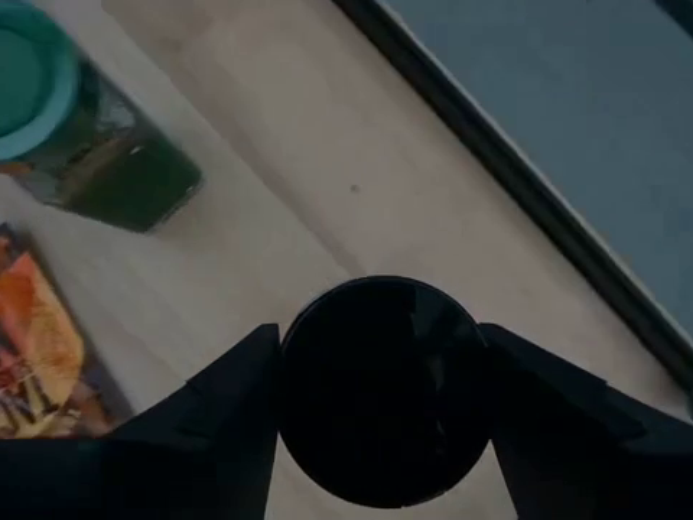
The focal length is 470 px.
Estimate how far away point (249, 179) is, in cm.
22.6
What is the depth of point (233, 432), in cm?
6.5
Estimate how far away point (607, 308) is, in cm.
36.4
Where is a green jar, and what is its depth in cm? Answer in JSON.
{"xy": [16, 107], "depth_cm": 12.0}
